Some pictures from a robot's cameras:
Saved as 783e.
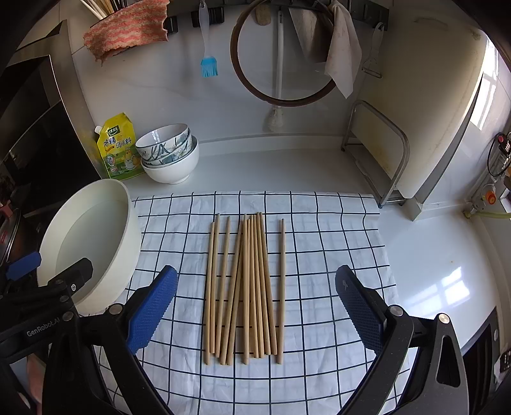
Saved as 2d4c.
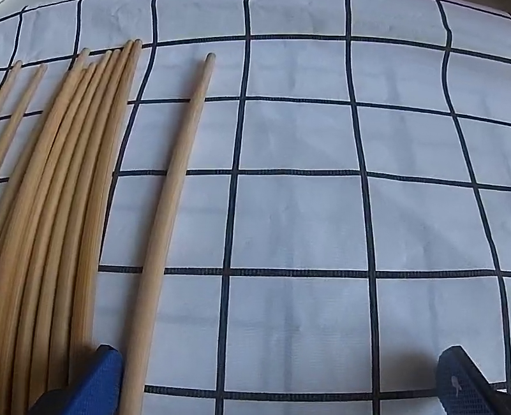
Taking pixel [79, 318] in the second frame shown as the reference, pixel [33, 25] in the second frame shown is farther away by 7.4 cm.
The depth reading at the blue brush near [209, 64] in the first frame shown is 26.4 cm.
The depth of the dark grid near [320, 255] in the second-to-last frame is 30.8 cm.
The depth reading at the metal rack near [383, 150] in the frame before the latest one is 32.7 cm.
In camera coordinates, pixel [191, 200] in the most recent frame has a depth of 14.1 cm.
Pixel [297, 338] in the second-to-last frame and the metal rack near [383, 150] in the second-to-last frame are 38.0 cm apart.
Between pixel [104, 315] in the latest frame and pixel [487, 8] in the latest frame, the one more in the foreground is pixel [104, 315] in the latest frame.
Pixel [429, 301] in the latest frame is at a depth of 11.7 cm.
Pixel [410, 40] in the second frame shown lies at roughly 16.2 cm from the camera.
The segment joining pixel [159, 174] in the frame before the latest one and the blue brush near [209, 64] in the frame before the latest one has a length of 23.8 cm.
